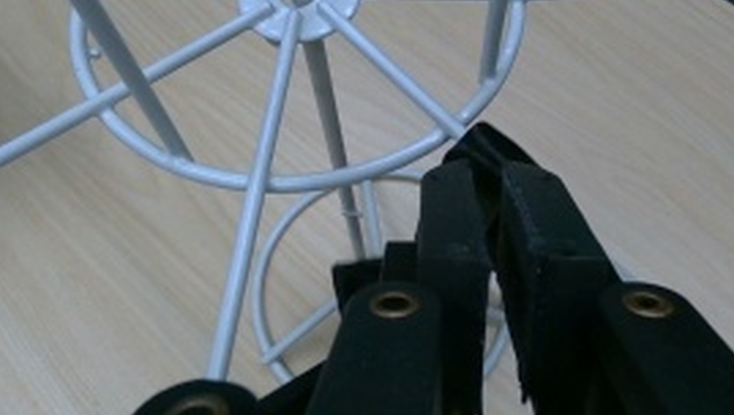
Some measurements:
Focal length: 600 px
<question>Of the spot at pixel column 413, row 348 and the spot at pixel column 143, row 312, which has the smaller depth?</question>
<answer>the spot at pixel column 413, row 348</answer>
<question>Of the spot at pixel column 184, row 113 and the spot at pixel column 634, row 230, which has the smaller depth?</question>
<answer>the spot at pixel column 634, row 230</answer>
<question>the depth at the spot at pixel column 233, row 203? [m] Round it.</question>
<answer>0.35 m</answer>
